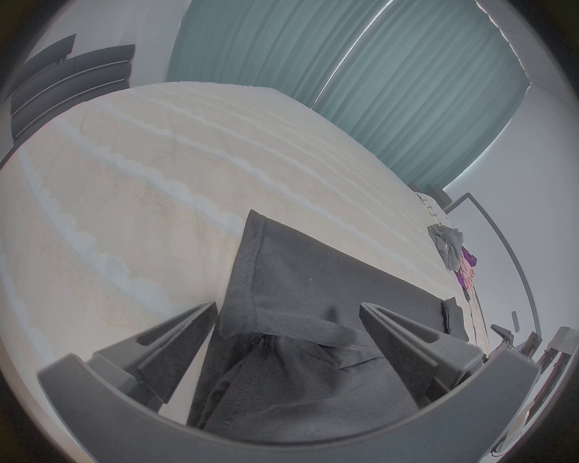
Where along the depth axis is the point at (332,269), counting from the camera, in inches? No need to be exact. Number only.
6

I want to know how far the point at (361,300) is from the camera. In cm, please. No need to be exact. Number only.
14

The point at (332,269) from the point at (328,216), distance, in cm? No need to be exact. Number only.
7

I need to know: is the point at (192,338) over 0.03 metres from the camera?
Yes.

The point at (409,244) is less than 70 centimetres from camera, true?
Yes.

